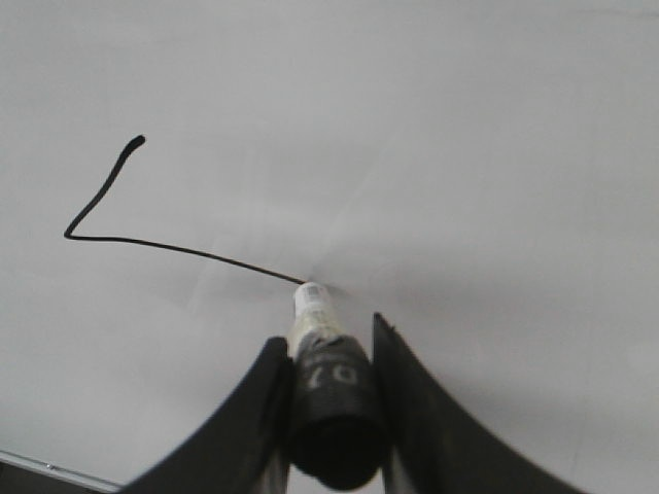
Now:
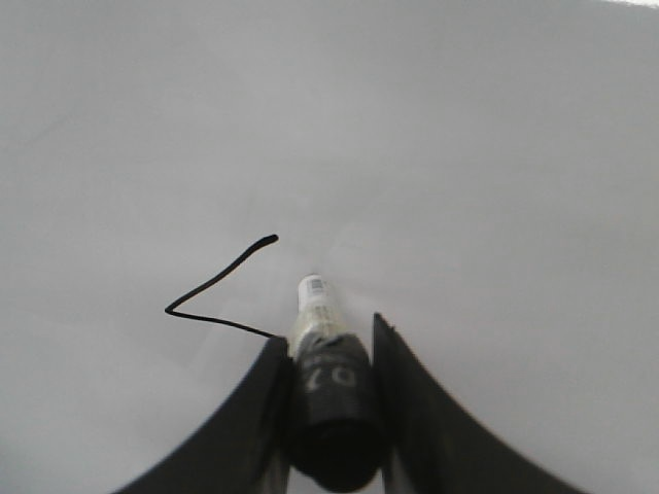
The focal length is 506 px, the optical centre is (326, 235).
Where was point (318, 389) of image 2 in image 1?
on the gripper
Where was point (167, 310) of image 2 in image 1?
[66, 234]
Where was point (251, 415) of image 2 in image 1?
on the gripper
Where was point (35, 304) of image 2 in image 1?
out of view
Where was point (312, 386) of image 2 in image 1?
on the gripper
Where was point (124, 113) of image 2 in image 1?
out of view
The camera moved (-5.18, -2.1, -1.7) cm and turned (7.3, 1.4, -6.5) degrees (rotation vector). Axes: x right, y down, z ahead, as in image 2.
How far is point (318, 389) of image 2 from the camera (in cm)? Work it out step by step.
Same point in image 1: it moves with the camera, so can't triangulate
Depth ~ 9.4 cm
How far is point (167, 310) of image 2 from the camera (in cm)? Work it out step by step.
Same point in image 1: (66, 234)
Lens distortion: small
Without the rotation = (66, 234) rotated by (-7.3, -1.4, 6.5) degrees = (47, 268)
Disparity in x = 47 - 167 = -120 px
Pixels from centre = 47 - 326 = -279 px
Depth = (focal length * move right - pixels from centre * move ahead) / disparity = (506 * (-5.18) - (-279) * (-1.7)) / (-120) = (-2621.08 - 474.3) / (-120) = -3095.38 / (-120) = 25.8 cm
